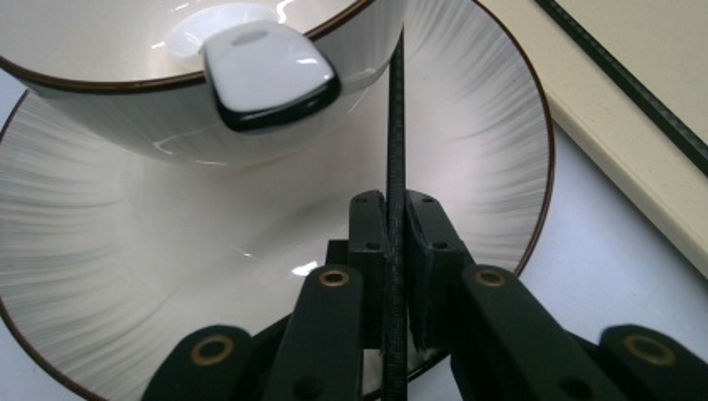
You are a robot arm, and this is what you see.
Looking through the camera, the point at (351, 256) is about 7.6 cm away.
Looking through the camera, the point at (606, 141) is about 13.9 cm away.
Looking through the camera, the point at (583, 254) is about 12.3 cm away.
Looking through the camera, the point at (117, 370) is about 9.8 cm away.
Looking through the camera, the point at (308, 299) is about 6.4 cm away.
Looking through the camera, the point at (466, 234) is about 11.7 cm away.
